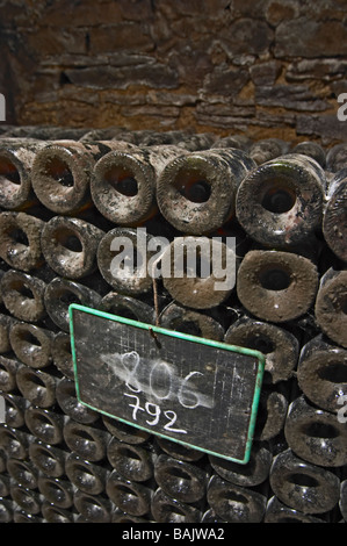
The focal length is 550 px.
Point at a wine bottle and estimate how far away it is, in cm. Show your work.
Location: (201, 188)
Edge pixels: (167, 220), (244, 152)
Apparent size = sqrt((244 - 167)^2 + (220 - 152)^2) = 103 px
Real size ≈ 11.0 cm
Distance from the camera = focal length * real size / apparent size = 550 * 11.0 / 103 = 58.7 cm
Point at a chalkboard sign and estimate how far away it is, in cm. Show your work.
Location: (167, 382)
Edge pixels: (72, 340), (255, 417)
Apparent size = sqrt((255 - 72)^2 + (417 - 340)^2) = 199 px
Real size ≈ 24.4 cm
Distance from the camera = focal length * real size / apparent size = 550 * 24.4 / 199 = 67.4 cm
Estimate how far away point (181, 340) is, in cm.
63.9
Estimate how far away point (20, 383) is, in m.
0.820
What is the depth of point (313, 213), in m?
0.543
